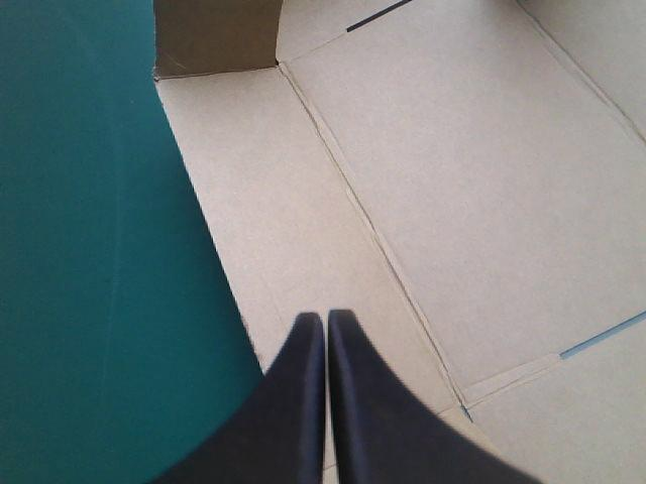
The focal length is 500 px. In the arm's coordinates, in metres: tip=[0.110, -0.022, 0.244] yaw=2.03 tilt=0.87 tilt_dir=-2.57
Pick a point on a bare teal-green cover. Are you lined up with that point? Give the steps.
Bare teal-green cover: at (91, 251)
Where the gripper would land if it went straight down: (370, 427)
Error right in the image ≈ -0.196 m
Error up in the image ≈ 0.129 m
Image right, in the arm's axes = (cos(yaw), sin(yaw)) = (cos(2.03), sin(2.03)) = (-0.443, 0.896)
Image up, in the arm's axes = (-sin(yaw), cos(yaw)) = (-0.896, -0.443)
Move = error right × image right + error up × image up = -0.196 × (-0.443, 0.896) + 0.129 × (-0.896, -0.443) = (-0.029, -0.233) m
Goal = tip + move = (0.110, -0.022) + (-0.029, -0.233) = (0.081, -0.255) m
Length of the move = √((-0.029)² + (-0.233)²) = 0.235 m
Lined up (within 0.02 m)? 0.235 ≥ 0.02, so no
